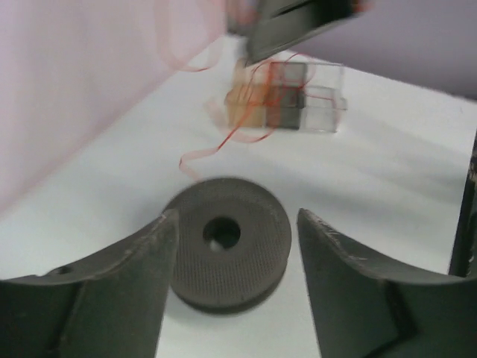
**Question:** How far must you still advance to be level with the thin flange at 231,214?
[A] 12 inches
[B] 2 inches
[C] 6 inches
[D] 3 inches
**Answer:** C

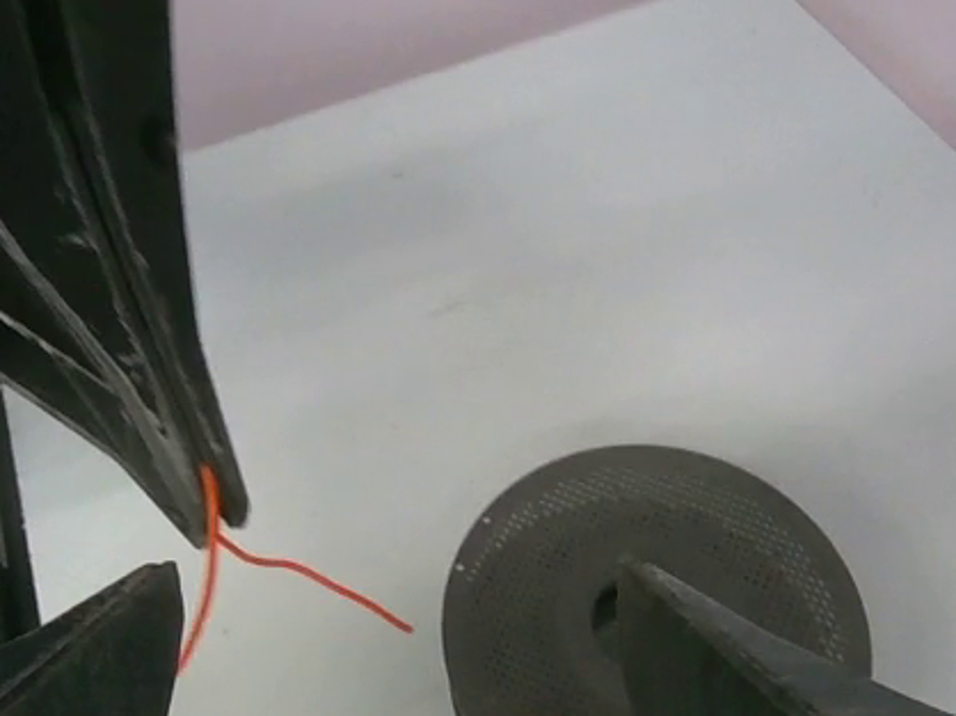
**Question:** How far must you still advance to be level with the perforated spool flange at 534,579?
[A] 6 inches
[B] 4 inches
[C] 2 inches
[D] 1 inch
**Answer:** A

